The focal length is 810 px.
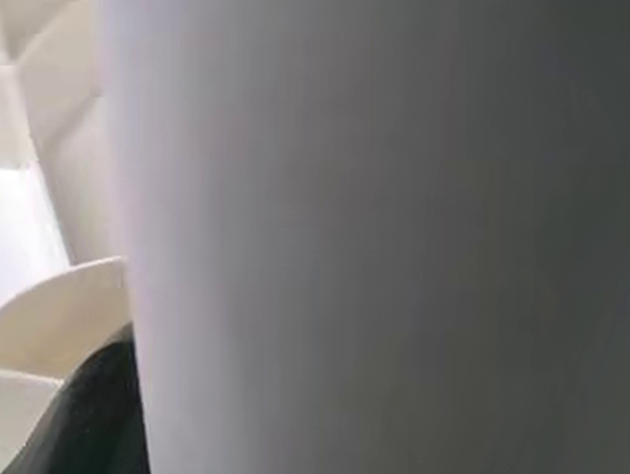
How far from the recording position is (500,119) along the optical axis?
4.6 centimetres

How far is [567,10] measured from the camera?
4.3cm

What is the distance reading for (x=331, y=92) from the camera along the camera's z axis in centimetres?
4.7

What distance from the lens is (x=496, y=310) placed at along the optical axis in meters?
0.052

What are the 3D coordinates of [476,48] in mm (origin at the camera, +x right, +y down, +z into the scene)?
(9, -10, 44)

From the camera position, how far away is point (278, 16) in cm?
4.7

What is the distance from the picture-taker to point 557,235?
0.162ft

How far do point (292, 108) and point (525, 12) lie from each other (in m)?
0.014

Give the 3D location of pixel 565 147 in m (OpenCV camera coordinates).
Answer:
(0.014, -0.005, 0.047)

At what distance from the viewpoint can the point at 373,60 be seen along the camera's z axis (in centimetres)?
4.6

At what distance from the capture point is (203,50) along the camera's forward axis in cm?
5.1

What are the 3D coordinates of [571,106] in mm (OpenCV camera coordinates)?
(14, -7, 46)

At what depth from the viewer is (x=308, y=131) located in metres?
0.049
